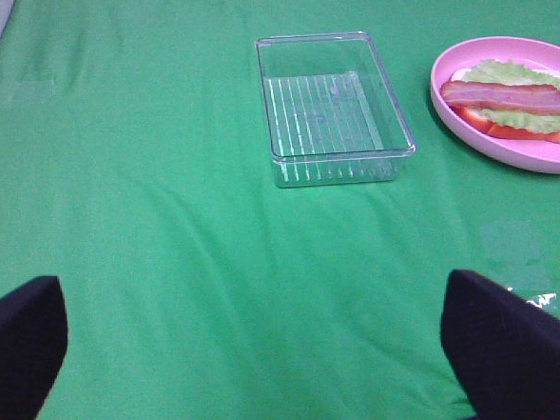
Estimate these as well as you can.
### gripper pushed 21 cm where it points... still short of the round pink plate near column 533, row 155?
Yep

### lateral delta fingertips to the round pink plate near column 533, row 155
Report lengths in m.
Probably 0.270 m to the right.

